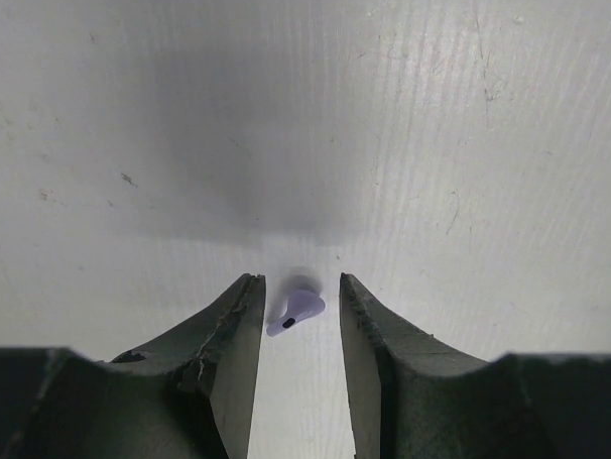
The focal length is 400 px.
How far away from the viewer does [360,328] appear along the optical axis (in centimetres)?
9.3

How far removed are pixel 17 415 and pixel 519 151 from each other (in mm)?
160

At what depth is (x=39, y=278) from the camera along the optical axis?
0.170 meters

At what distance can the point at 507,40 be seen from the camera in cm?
12.8

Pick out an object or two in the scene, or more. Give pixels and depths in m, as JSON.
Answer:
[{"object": "lavender earbud", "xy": [294, 310], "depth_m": 0.166}]

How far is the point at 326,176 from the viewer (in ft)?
0.491

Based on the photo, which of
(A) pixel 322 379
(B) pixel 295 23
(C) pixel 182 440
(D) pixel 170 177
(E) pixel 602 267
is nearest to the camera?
(C) pixel 182 440

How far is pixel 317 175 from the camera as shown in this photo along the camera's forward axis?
149 mm

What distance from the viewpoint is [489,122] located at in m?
0.141

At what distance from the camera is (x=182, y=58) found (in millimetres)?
128

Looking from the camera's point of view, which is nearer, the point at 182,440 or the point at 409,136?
the point at 182,440

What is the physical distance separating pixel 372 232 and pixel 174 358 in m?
0.108

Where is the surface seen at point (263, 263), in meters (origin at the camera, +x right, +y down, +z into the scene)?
(-0.018, 0.015, 0.169)

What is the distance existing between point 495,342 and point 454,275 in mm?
51

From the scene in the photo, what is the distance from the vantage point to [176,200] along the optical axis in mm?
153

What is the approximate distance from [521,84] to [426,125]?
0.034 metres

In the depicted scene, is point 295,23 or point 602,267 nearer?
point 295,23

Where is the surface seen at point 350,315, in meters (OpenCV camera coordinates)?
(0.012, 0.024, 0.110)
